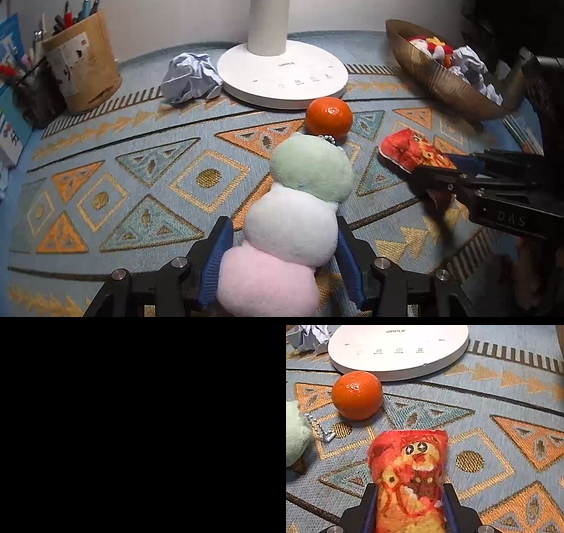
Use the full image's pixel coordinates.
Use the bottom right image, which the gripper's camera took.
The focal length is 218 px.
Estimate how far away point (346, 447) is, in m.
0.157
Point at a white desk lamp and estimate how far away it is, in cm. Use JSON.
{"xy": [397, 350], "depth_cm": 19.4}
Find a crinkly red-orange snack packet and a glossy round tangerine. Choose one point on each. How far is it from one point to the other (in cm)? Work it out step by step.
Crinkly red-orange snack packet: at (410, 495), depth ~ 10.4 cm
Glossy round tangerine: at (357, 395), depth ~ 14.9 cm
Gap in the image plane ~ 6.8 cm
Depth gap = 14.9 - 10.4 = 4.5 cm
Distance = sqrt(gap in the image plane**2 + depth gap**2) = sqrt(6.8**2 + 4.5**2) = 8.2 cm
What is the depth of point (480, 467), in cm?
13.6
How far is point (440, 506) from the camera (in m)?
0.103
